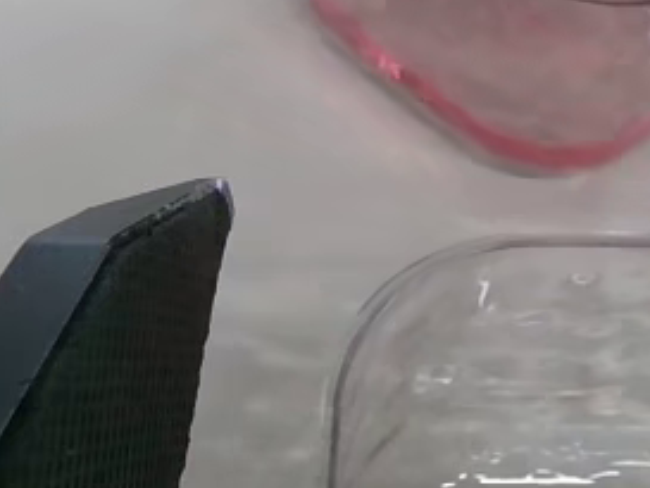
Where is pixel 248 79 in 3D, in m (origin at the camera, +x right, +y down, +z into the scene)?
(-0.025, -0.055, 0.314)

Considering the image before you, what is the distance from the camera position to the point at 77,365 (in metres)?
0.07

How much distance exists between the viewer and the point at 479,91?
1.003 ft

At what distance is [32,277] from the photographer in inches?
2.95

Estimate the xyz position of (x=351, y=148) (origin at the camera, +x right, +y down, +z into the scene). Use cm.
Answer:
(0.9, -3.0, 29.5)

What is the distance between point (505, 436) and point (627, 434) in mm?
32

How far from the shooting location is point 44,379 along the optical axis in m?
0.07

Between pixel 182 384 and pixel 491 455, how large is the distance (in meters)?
0.15

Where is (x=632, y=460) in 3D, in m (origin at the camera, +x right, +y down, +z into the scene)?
(0.075, 0.053, 0.227)

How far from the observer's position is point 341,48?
12.83 inches

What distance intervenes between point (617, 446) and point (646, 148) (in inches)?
4.48

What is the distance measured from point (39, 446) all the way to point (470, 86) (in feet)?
0.85

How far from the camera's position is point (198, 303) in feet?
0.31

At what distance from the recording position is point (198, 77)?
31.4 centimetres

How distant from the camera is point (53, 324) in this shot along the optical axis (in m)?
0.07

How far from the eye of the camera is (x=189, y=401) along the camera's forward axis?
94mm
